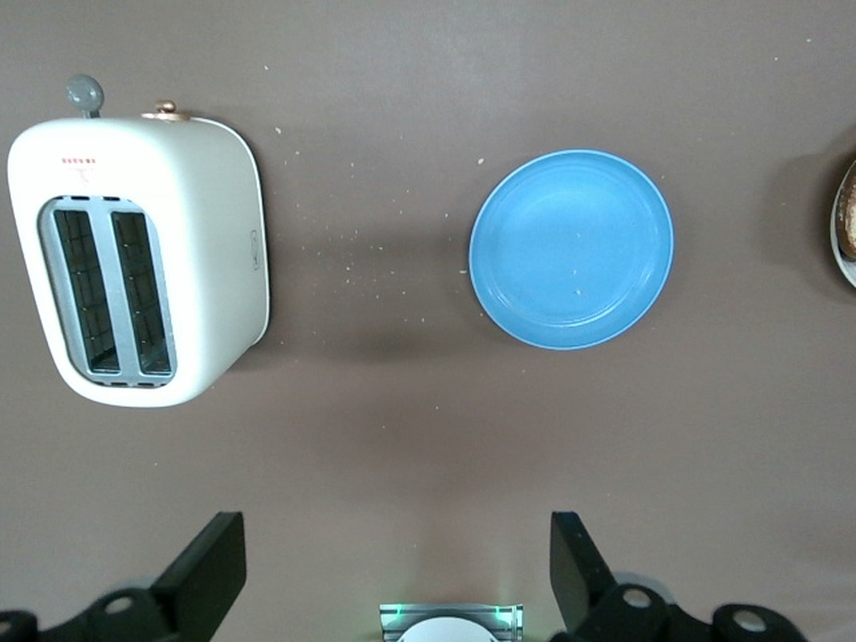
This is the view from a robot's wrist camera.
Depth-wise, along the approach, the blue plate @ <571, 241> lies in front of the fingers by 37 cm.
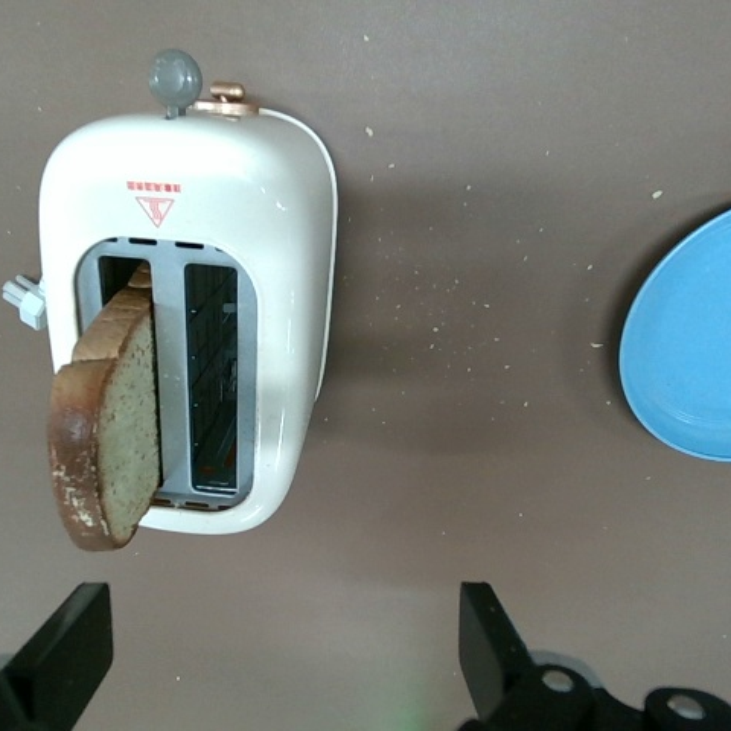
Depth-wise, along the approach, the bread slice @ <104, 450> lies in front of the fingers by 8 cm.
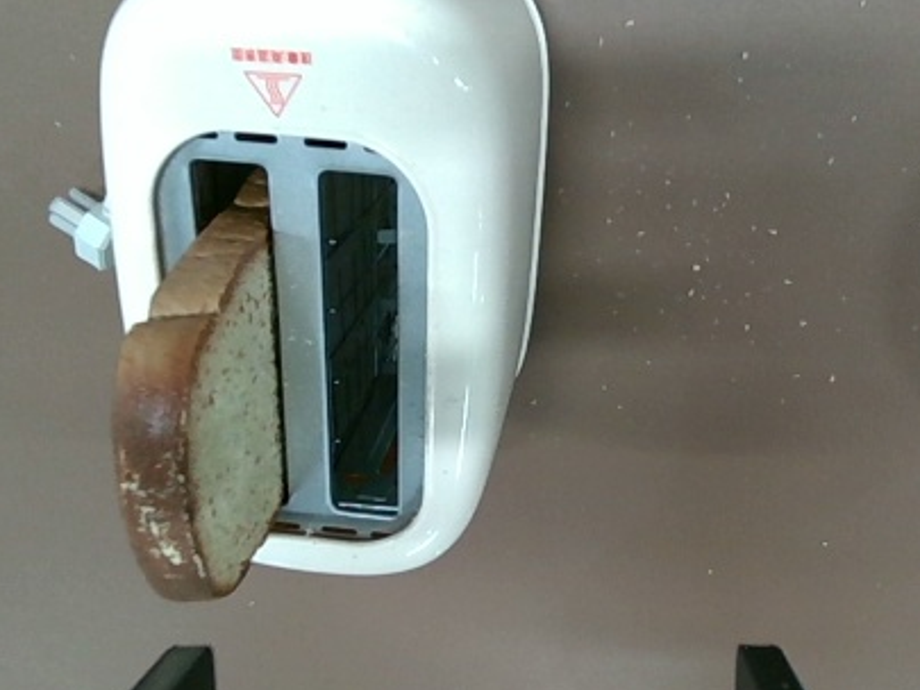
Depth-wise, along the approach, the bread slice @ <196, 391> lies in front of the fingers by 7 cm.
